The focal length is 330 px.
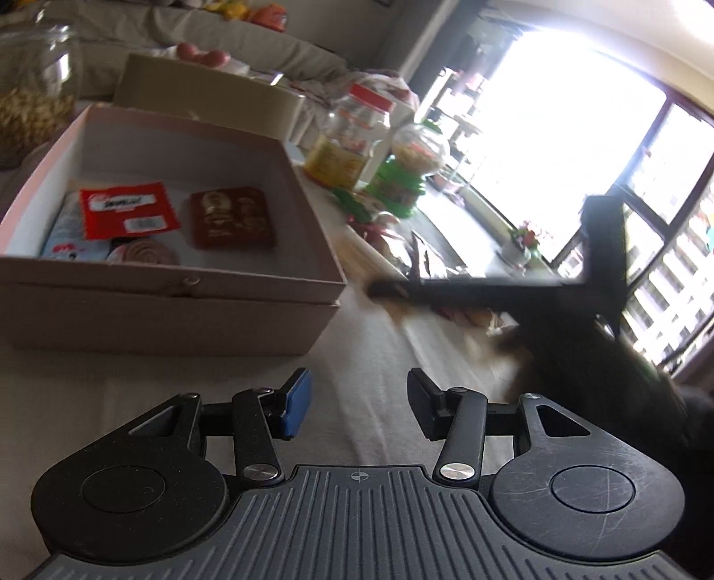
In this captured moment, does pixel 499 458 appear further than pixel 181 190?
No

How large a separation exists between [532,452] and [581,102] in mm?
3317

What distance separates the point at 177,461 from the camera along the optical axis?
0.058m

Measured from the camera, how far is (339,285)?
183 mm

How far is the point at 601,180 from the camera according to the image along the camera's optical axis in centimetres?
212.3

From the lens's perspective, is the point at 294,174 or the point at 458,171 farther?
the point at 458,171

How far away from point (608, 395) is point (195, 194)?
361 millimetres

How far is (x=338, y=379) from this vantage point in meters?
0.221

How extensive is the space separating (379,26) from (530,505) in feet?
8.326

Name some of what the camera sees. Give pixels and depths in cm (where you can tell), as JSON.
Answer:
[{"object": "round swirled biscuit", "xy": [143, 252], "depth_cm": 17.7}, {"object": "light blue packet", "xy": [67, 232]}, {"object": "red packet", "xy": [130, 210], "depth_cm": 19.2}, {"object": "pink box", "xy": [179, 286], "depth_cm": 13.8}, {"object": "brown packet", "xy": [232, 217], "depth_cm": 25.9}]

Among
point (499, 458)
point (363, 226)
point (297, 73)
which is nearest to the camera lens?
point (499, 458)

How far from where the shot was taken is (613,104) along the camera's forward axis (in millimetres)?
1854

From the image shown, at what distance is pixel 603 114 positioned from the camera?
1.965 metres

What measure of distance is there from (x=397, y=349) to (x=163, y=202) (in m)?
0.221

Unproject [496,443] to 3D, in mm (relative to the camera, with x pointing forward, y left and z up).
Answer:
(244, -115, -123)

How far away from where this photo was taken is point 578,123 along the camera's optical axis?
7.153ft

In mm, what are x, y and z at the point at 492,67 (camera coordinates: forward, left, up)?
(2368, -1235, 2105)

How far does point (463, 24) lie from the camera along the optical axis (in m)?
1.575
